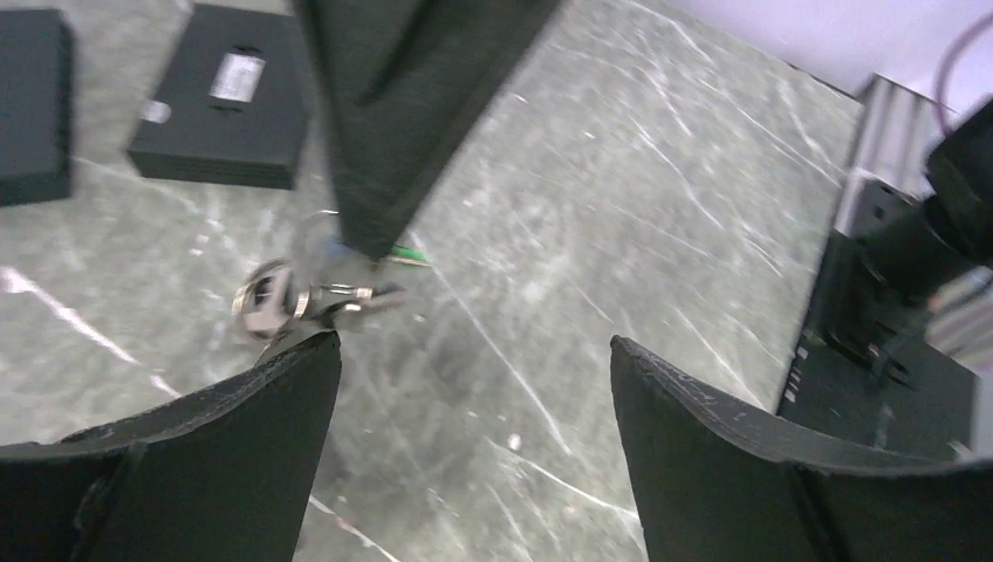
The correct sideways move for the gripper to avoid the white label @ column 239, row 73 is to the right.
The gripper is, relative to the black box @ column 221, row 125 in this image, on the right.
